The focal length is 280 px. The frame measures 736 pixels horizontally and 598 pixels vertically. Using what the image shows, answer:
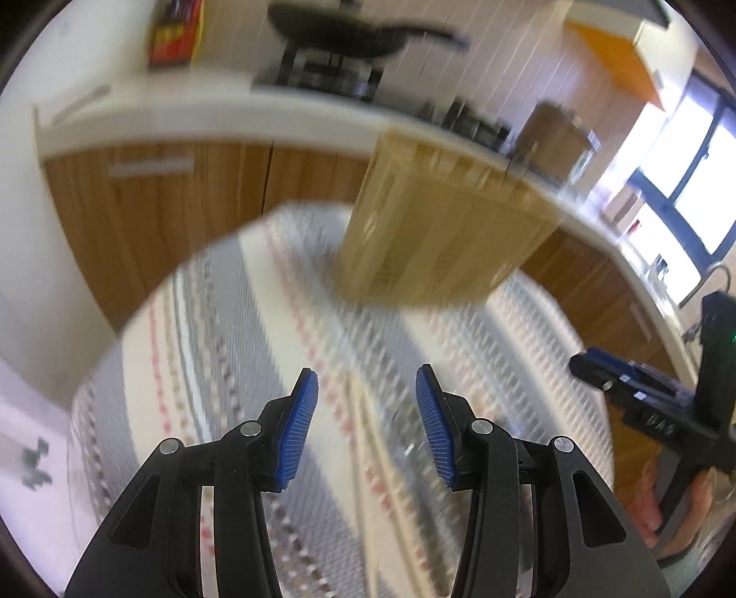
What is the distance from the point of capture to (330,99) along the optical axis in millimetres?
328

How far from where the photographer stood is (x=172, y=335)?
0.597ft

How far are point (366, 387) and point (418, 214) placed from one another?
0.134m

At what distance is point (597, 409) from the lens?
28.8 centimetres

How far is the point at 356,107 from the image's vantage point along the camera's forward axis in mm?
334

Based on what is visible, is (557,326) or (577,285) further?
(577,285)

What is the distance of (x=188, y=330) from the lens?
0.189 metres

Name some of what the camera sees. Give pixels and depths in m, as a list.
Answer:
- cloth (258, 322): 0.216 m

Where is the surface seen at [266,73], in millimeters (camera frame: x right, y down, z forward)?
(-189, -430, 372)

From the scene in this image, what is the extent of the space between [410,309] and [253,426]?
21.5cm

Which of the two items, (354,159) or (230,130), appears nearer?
(230,130)

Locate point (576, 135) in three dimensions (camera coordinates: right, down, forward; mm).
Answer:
(661, -532, 588)

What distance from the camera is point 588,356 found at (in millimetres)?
157

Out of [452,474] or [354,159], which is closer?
[452,474]

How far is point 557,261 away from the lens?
2.301 ft

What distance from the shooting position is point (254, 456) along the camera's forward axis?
0.067 meters

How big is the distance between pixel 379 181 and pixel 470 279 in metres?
0.138

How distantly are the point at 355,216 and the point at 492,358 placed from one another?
19.8 cm
